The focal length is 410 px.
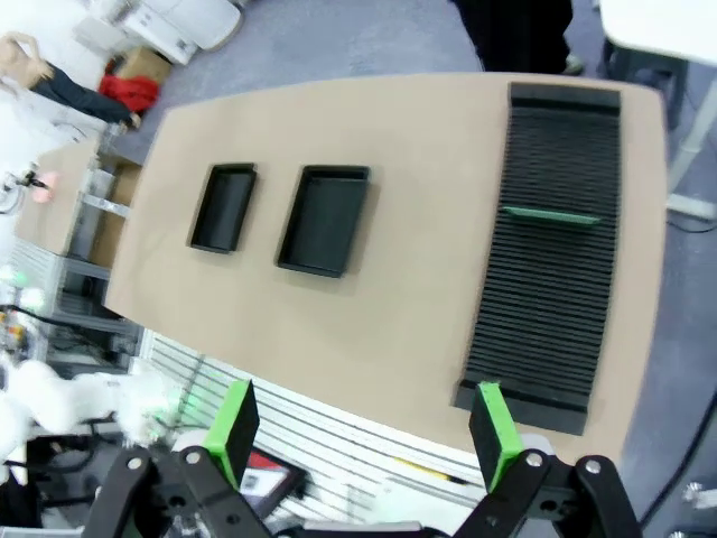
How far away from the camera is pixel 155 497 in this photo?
8.3 centimetres

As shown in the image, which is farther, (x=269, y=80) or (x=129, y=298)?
(x=269, y=80)

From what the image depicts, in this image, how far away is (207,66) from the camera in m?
2.451

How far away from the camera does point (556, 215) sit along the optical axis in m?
0.480

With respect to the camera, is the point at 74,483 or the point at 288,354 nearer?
the point at 288,354

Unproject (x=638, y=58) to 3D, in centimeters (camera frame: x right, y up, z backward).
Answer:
(89.6, 70.7, -91.2)

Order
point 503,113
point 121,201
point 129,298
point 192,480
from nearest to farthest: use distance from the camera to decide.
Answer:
point 192,480 → point 503,113 → point 129,298 → point 121,201

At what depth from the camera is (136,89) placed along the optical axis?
8.023 feet

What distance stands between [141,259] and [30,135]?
274.0 centimetres

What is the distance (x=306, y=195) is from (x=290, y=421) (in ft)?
1.502

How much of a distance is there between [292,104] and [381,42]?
135.8 centimetres

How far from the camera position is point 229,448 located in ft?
0.329

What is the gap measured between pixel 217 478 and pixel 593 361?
19.41 inches

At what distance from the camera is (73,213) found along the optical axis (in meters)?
1.502

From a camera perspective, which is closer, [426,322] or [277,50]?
[426,322]

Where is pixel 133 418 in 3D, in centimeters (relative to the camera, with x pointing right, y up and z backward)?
(-58.3, -36.0, -89.0)

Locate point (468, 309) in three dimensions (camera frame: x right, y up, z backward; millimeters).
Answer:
(158, -42, -554)

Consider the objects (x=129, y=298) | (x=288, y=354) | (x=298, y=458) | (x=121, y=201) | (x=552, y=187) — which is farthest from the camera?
(x=121, y=201)

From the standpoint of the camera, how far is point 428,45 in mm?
1684

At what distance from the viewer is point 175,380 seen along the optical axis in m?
0.960

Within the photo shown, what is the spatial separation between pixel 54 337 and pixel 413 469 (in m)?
2.352

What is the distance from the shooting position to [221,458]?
0.320 ft

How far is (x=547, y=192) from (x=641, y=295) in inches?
7.68
